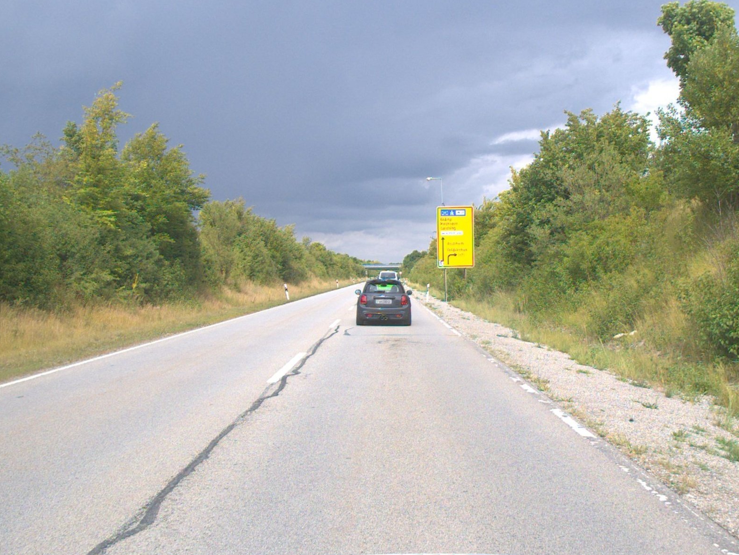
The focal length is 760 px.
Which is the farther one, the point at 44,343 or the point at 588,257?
the point at 588,257

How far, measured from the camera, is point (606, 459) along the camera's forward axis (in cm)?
635

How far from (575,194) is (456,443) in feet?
75.4

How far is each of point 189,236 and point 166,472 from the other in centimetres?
3430

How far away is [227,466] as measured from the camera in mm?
6192

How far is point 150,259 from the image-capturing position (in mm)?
31376

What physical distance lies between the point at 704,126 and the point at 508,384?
13.1 meters

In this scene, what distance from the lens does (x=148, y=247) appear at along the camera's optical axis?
31218 millimetres

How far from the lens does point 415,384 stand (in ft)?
35.5

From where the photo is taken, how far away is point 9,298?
66.0 ft

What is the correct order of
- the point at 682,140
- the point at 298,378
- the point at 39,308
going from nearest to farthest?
1. the point at 298,378
2. the point at 682,140
3. the point at 39,308

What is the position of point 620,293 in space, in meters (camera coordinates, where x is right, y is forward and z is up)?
(7.22, 21.52, -0.45)

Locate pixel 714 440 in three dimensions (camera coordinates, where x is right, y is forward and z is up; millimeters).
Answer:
(3519, 7604, -1591)

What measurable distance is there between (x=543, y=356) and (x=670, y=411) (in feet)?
20.7

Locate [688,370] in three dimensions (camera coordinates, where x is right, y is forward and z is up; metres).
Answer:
(5.28, 12.34, -1.47)

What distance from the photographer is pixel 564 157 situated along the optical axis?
3417 cm

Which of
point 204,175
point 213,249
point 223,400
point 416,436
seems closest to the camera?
point 416,436

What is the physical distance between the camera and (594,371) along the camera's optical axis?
44.0 feet

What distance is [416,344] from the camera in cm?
1726

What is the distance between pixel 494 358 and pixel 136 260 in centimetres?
1987

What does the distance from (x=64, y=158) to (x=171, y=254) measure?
20.2 ft

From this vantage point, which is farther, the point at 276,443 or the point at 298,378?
the point at 298,378

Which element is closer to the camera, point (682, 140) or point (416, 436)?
point (416, 436)
